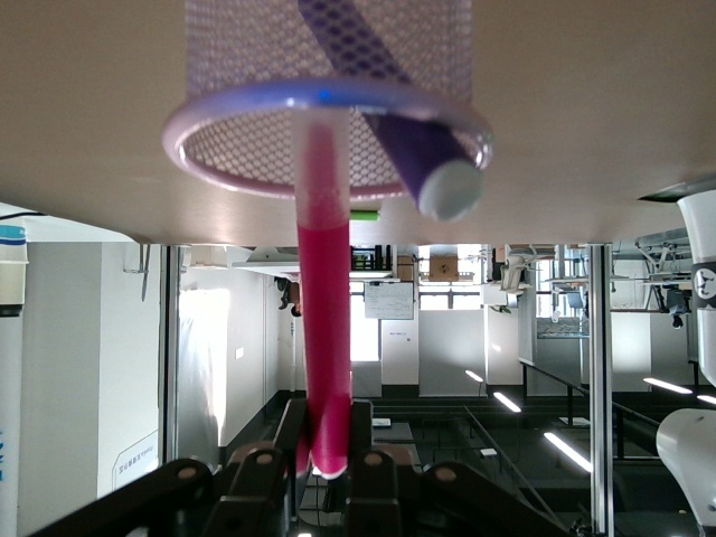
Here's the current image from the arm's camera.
How much distance separates the camera from point <369, 67>? Answer in a sentence. It's roughly 9.7 centimetres from the lens.
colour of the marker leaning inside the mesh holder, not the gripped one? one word Purple
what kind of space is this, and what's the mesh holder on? It's an indoor office or lab-like space, and the holder is on a plain beige-brown tabletop.
Need depth of point <574, 222> from the camera. Tell me briefly. Maybe 78.2 centimetres.
Length of the straight line joining the purple pen located at <417, 159> and the magenta pen located at <324, 324>? Tell me briefly. About 5.9 centimetres apart.
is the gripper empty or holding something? holding a marker
Which is farther away in this picture, the magenta pen located at <324, 324> or the purple pen located at <417, 159>? Answer in a sentence. The more distant is the magenta pen.
